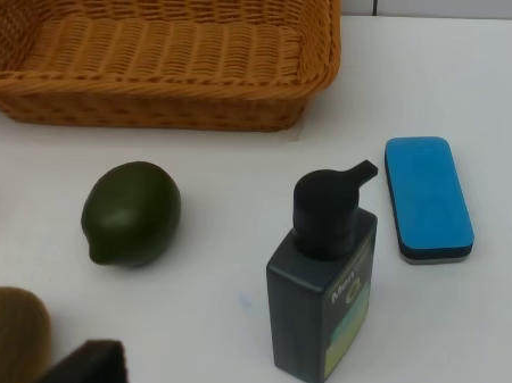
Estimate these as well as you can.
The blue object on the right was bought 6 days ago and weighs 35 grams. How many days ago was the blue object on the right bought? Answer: It was bought 6 days ago.
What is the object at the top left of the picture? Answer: A brown wicker basket
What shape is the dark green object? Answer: It is a rounded oval with a small nub at one end.
Looking at the image, does the brown kiwi @ (7,339) sit to the right of the end effector? Answer: No
What's the depth to the brown kiwi @ (7,339)? Answer: Looks like 363 mm.
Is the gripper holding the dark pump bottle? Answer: No, it isn't
